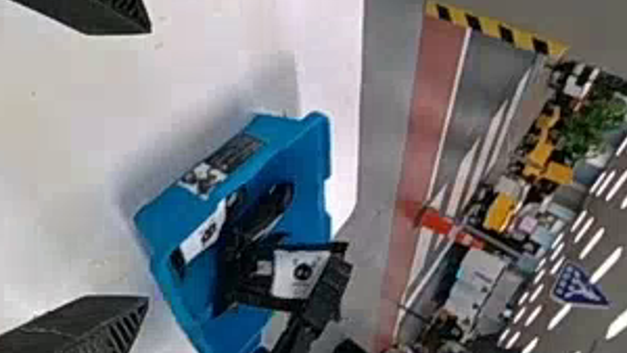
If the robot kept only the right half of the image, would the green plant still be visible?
yes
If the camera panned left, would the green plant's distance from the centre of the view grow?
yes
